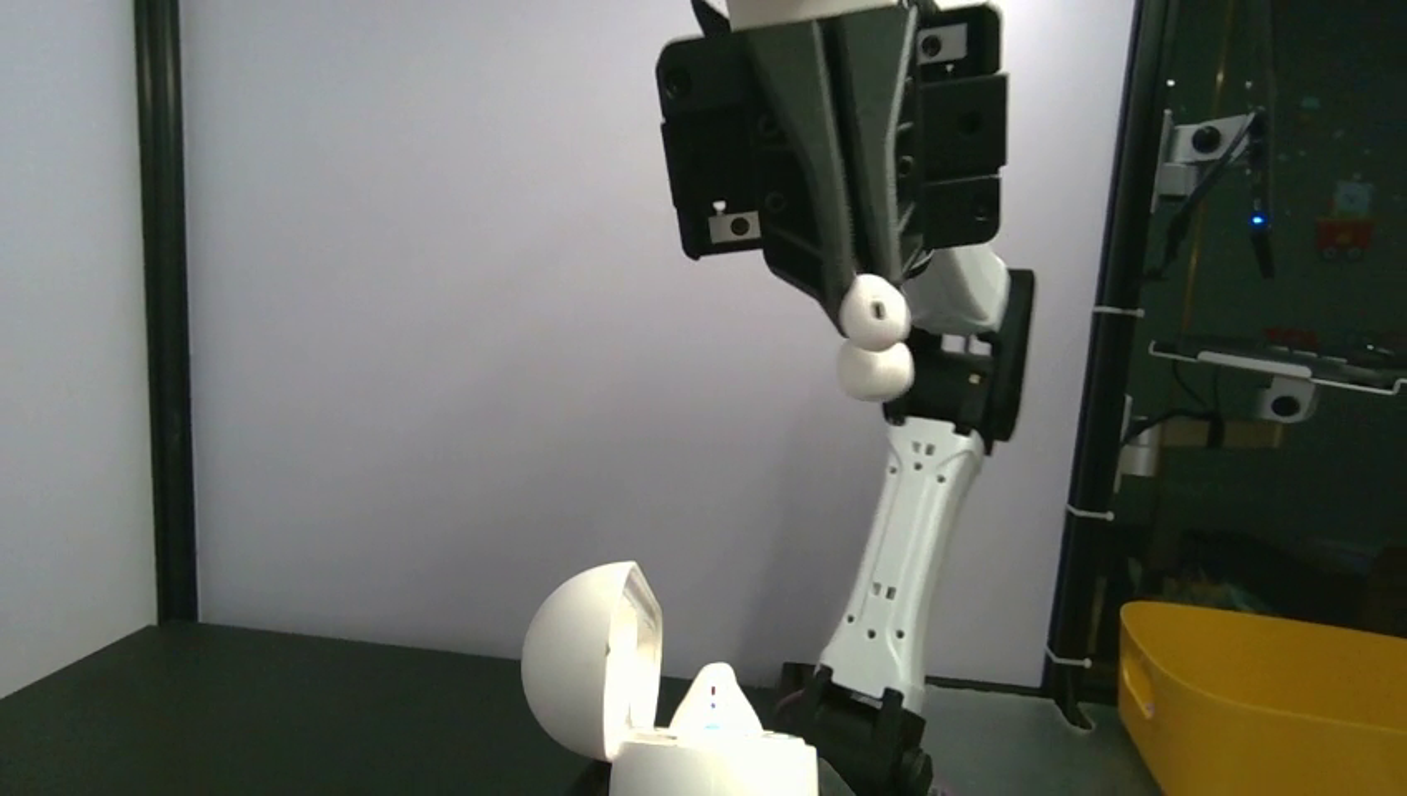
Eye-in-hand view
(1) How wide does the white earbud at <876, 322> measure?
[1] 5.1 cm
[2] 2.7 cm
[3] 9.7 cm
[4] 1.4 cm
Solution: 4
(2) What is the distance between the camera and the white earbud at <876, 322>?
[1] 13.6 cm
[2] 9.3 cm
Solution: 1
